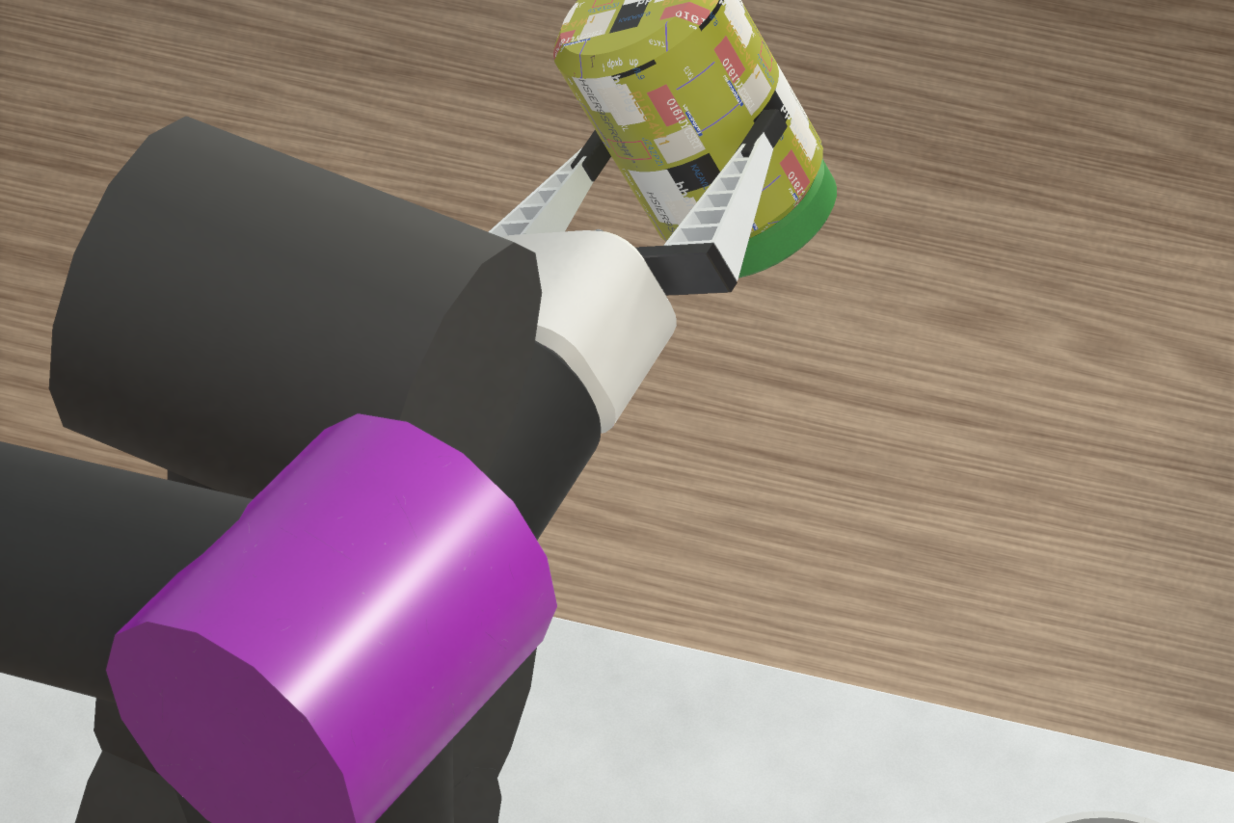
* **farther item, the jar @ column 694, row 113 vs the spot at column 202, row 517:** the jar @ column 694, row 113
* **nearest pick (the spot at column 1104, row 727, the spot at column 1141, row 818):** the spot at column 1141, row 818
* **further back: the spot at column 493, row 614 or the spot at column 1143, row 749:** the spot at column 1143, row 749
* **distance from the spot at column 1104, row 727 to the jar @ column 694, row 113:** 1.21 m
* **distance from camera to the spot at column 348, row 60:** 3.02 m
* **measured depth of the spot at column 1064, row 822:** 1.49 m
